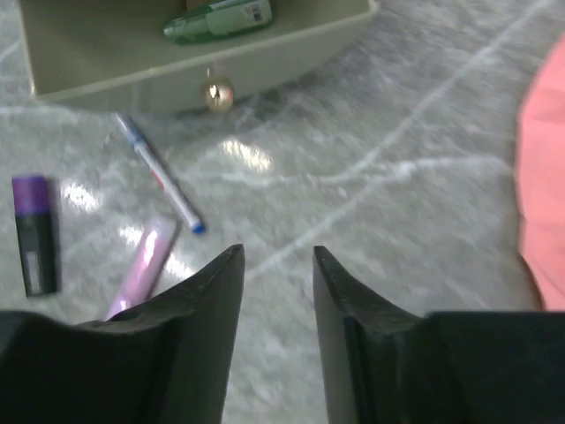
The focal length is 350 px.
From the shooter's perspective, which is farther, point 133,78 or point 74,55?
point 74,55

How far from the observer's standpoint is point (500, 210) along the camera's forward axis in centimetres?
28.8

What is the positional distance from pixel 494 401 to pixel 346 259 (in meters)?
0.267

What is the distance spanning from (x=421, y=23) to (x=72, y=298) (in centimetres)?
38.7

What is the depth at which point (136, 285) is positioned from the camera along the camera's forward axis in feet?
0.940

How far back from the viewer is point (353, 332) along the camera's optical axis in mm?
62

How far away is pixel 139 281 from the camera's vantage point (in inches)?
11.30

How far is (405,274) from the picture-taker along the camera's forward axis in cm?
29.0

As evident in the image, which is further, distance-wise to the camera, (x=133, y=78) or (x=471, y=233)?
(x=471, y=233)

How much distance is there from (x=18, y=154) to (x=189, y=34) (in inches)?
7.51

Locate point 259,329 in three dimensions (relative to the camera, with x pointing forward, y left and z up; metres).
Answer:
(0.295, 0.026, -0.102)

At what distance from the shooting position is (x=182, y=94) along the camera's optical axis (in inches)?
9.69

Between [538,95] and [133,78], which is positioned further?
[538,95]

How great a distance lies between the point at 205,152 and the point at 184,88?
73 millimetres

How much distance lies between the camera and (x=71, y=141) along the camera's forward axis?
1.010 feet

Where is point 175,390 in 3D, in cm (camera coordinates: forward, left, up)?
(6.7, 2.2, -3.5)

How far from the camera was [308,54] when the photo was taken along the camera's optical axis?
0.229 m
